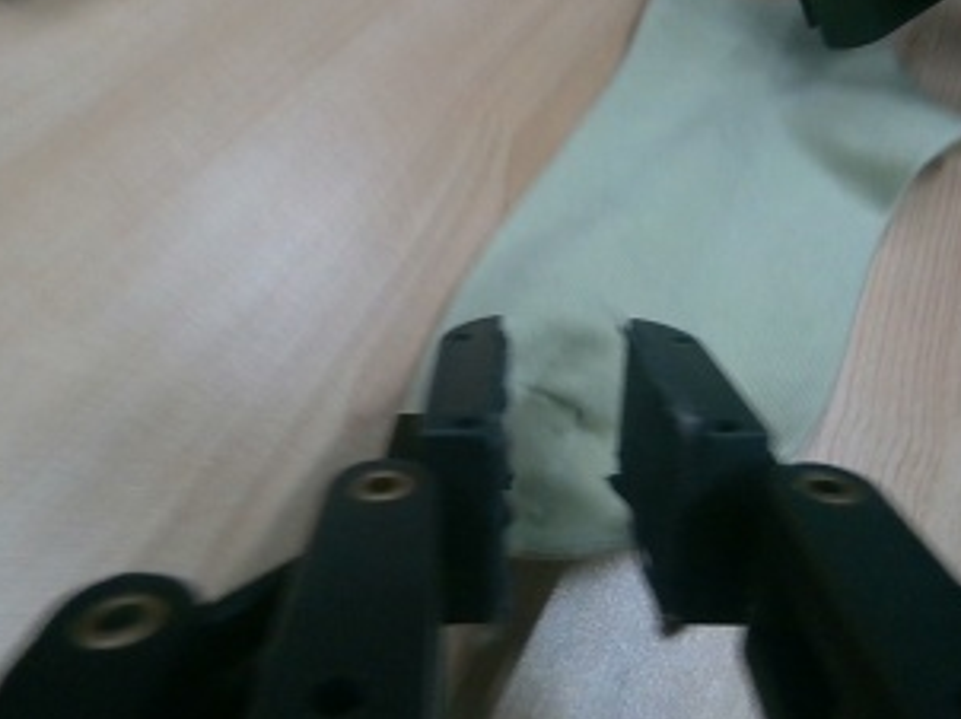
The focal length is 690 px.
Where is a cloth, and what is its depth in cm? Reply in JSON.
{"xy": [698, 221], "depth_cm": 15.8}
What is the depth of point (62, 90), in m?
0.139
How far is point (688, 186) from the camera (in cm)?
16.3
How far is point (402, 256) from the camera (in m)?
0.136
